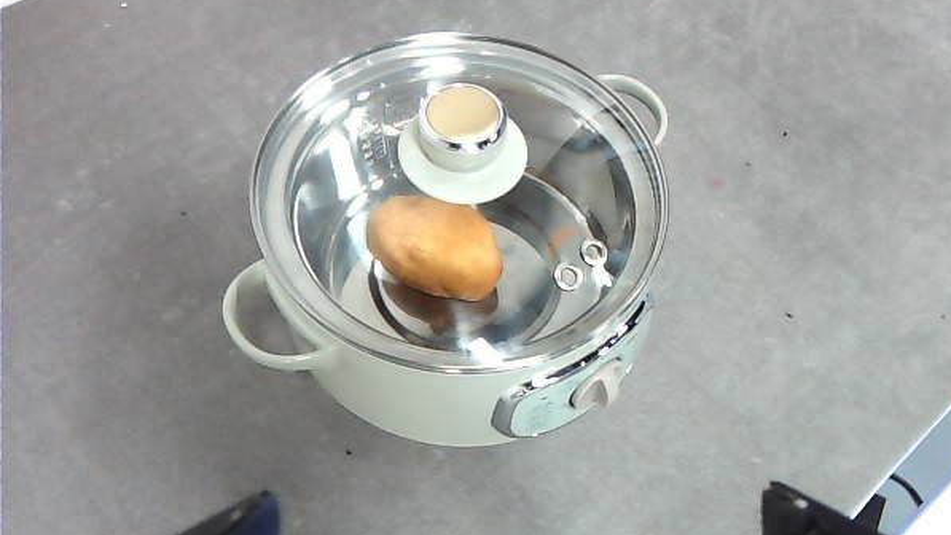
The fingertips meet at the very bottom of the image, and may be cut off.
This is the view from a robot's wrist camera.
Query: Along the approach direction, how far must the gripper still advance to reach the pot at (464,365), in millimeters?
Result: 235
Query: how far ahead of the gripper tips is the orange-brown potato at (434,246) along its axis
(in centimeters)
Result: 32.7
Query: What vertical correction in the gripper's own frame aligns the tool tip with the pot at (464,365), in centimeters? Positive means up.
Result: -6.0
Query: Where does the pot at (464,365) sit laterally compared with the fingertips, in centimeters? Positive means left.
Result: 3.0
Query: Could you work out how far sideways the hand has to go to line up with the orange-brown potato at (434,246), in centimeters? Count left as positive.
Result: 5.4
